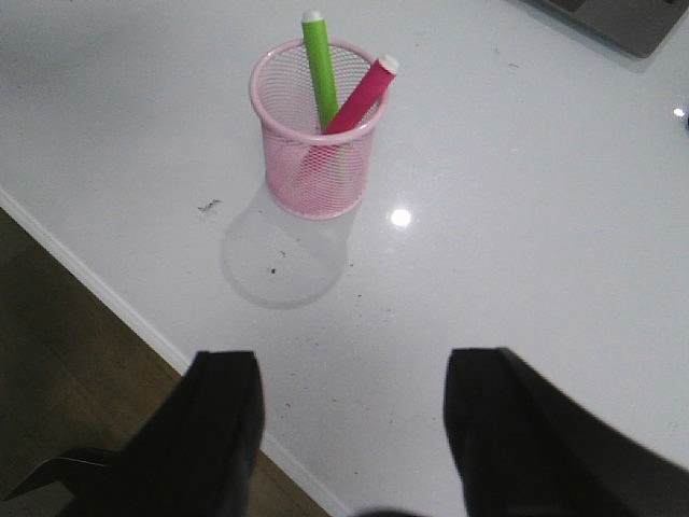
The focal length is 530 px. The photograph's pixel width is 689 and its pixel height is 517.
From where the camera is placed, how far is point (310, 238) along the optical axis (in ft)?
1.308

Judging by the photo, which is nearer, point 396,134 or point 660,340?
point 660,340

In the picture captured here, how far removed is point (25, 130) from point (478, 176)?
1.208ft

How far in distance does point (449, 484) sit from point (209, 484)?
281 mm

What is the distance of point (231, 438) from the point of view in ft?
0.286

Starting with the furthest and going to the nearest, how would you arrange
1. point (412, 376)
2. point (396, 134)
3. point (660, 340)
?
point (396, 134), point (660, 340), point (412, 376)

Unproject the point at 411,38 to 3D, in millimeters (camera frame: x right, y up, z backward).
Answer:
(68, 199, -510)

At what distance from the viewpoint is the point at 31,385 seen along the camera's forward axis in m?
1.094

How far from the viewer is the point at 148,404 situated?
108.9cm

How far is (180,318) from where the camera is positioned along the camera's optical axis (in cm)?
36.3

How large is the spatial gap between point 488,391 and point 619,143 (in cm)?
43.6

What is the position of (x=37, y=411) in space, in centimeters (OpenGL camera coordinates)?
(-60.8, -33.2, -107.0)

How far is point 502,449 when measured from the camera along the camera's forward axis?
8.6cm

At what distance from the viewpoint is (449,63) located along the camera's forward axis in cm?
49.6

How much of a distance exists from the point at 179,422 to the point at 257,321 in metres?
0.277

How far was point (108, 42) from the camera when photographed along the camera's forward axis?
48.2 centimetres

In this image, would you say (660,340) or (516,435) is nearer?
(516,435)

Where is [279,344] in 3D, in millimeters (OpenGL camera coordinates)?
(-42, -66, -358)

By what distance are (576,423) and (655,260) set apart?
38.1 cm

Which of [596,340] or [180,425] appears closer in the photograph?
[180,425]

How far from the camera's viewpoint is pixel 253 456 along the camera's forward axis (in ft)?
0.348

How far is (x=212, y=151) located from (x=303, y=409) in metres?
0.219

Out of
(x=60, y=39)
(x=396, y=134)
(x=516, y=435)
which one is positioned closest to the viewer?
(x=516, y=435)
